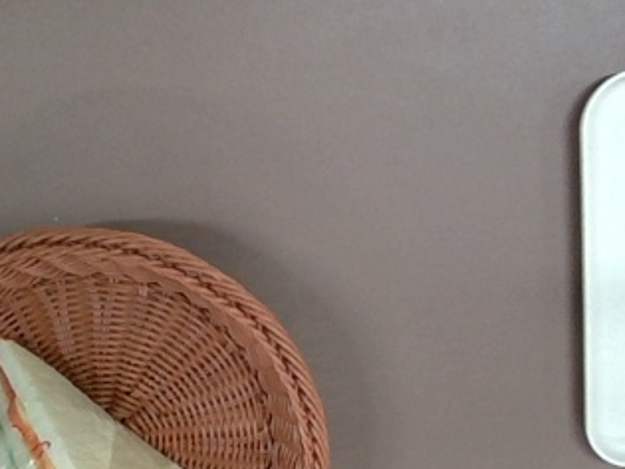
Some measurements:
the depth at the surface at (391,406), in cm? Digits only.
52.2
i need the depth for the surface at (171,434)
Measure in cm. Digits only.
50.3
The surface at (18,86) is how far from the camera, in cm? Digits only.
47.8
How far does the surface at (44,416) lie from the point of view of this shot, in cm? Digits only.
43.3
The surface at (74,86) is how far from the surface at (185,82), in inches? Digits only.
2.7
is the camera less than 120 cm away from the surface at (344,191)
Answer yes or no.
yes
